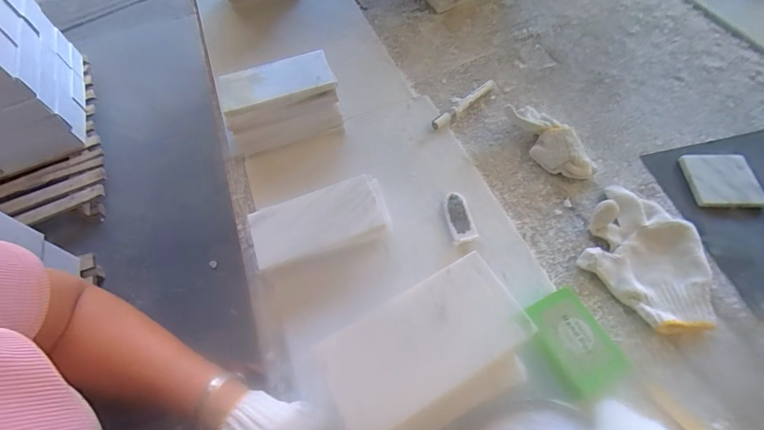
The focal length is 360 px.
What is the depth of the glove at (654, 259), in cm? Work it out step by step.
Endpoints: (583, 251), (715, 326)
Physical span: about 17.6 cm
Span in pixels = sqrt((715 - 583)^2 + (326 - 251)^2) = 152 px
Distance = focal length * physical span / span in pixels = 360 * 17.6 / 152 = 41.7 cm
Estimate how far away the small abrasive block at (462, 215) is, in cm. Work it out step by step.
Endpoints: (449, 193), (467, 242)
Physical span: about 6.7 cm
Span in pixels = sqrt((467 - 449)^2 + (242 - 193)^2) = 52 px
Distance = focal length * physical span / span in pixels = 360 * 6.7 / 52 = 46.4 cm
